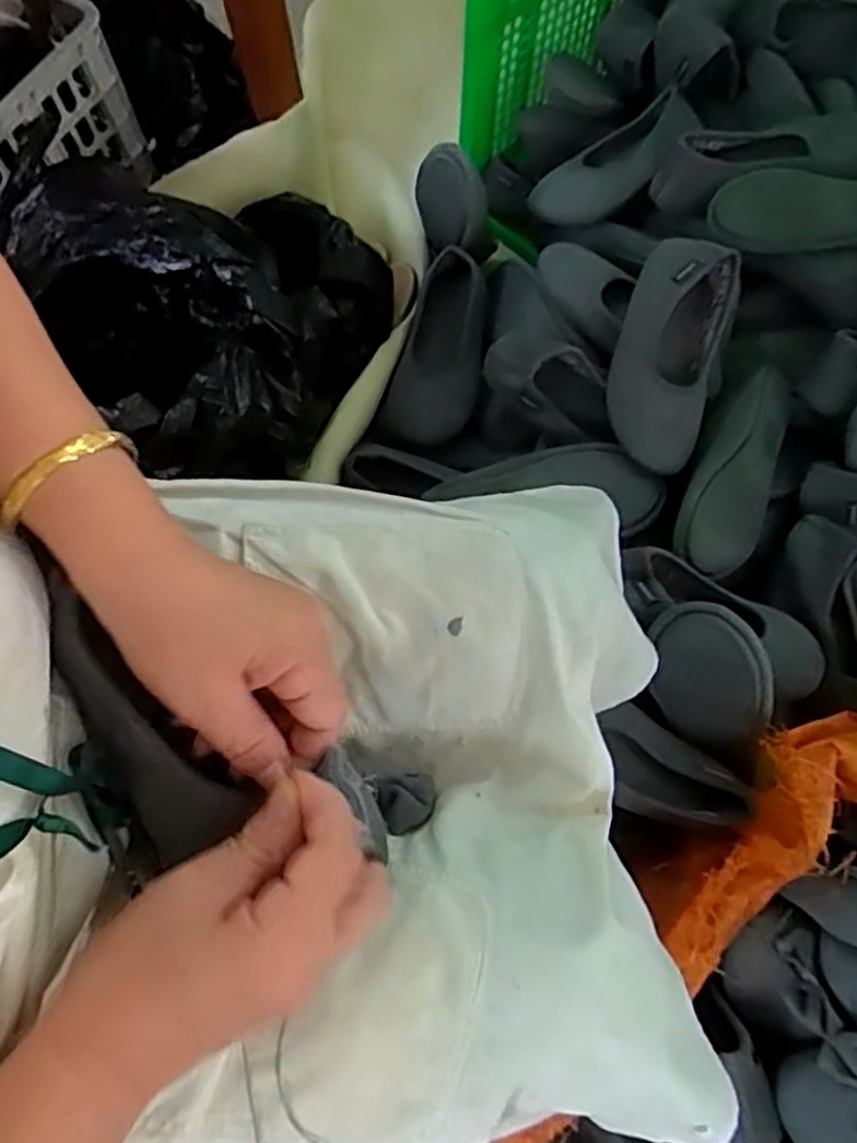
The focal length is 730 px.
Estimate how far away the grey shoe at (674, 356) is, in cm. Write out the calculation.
Edges: (710, 242), (642, 467)
Actual size across the view ≈ 23.2 cm
Size in pixels = sqrt((710 - 642)^2 + (467 - 242)^2) = 235 px
Distance = focal length * actual size / size in pixels = 730 * 23.2 / 235 = 72.1 cm
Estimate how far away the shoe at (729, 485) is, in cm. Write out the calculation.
Edges: (770, 365), (704, 574)
Actual size across the view ≈ 22.0 cm
Size in pixels = sqrt((770 - 704)^2 + (574 - 365)^2) = 219 px
Distance = focal length * actual size / size in pixels = 730 * 22.0 / 219 = 73.3 cm
